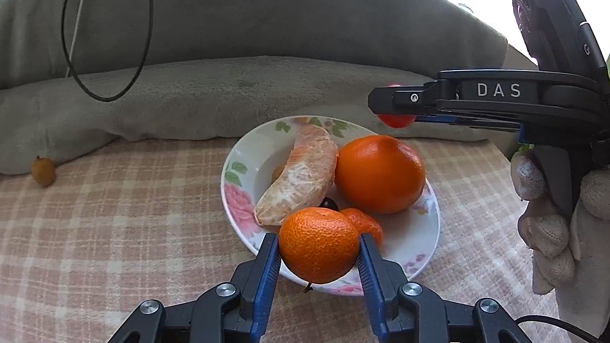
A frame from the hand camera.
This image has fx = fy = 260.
Estimate the distance between the camera and the plate.
7.7 in
How wide is the mandarin where the fingers would close on it?
1.3 in
